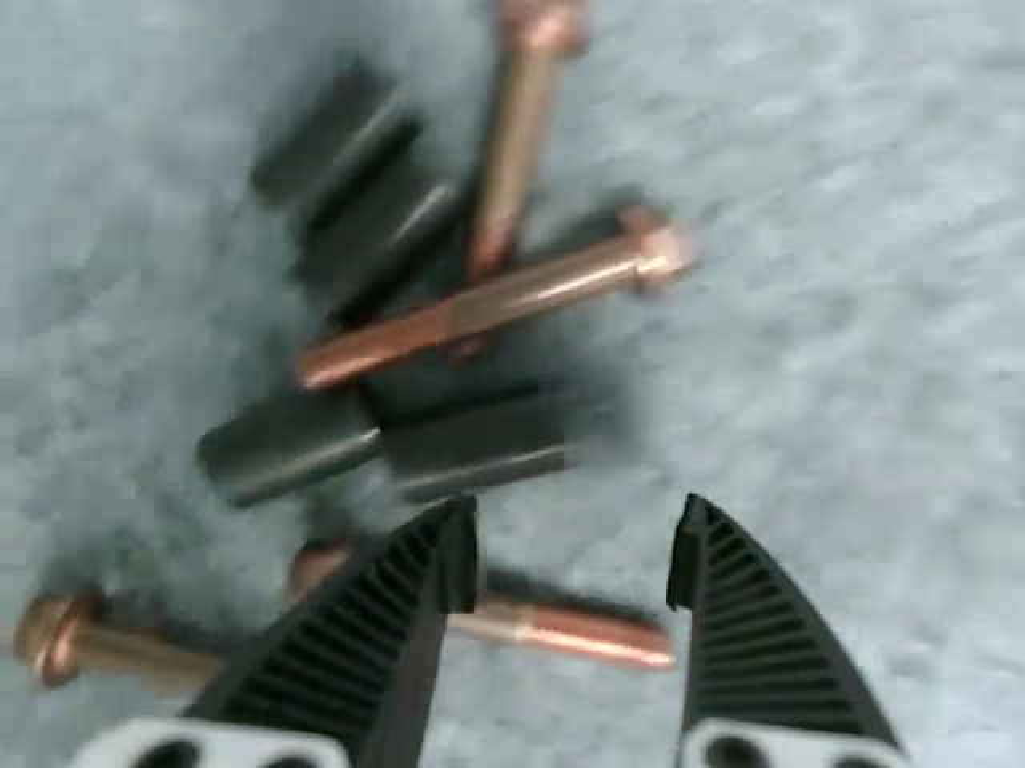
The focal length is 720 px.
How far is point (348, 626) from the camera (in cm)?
9.2
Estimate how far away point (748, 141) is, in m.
0.142
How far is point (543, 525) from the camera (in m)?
0.146
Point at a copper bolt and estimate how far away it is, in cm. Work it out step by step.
Position in the image: (649, 255)
Edges: (304, 351), (678, 236)
Apparent span = sqrt((678 - 304)**2 + (351 - 236)**2) = 391 px
True span ~ 7.1 cm
Depth = focal length * true span / apparent span = 720 * 7.1 / 391 = 13.1 cm
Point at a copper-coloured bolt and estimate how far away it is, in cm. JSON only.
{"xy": [61, 640], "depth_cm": 14.4}
